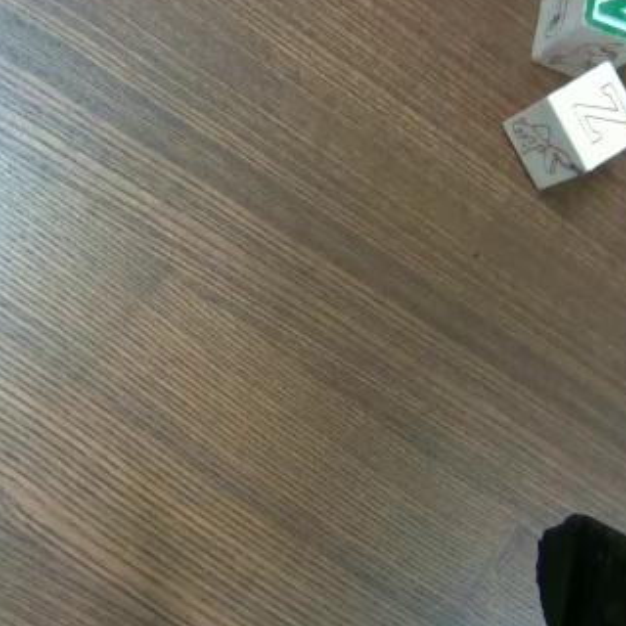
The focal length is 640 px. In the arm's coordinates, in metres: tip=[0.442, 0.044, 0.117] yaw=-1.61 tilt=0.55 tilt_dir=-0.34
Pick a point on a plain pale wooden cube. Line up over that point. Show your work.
Plain pale wooden cube: at (581, 126)
Spot straight below the gripper: (183, 445)
Gap right in the image ~ 0.137 m
Gap up in the image ~ 0.114 m
Image right, in the arm's axes = (cos(yaw), sin(yaw)) = (cos(-1.61), sin(-1.61)) = (-0.039, -0.999)
Image up, in the arm's axes = (-sin(yaw), cos(yaw)) = (0.999, -0.039)
Move = gap right * image right + gap up * image up = 0.137 * (-0.039, -0.999) + 0.114 * (0.999, -0.039) = (0.109, -0.141) m
New position = tip + move = (0.442, 0.044) + (0.109, -0.141) = (0.551, -0.097) m
Length of the move = sqrt(0.109**2 + (-0.141)**2) = 0.178 m
Already lined up (within 0.02 m)? 0.178 >= 0.02, so no
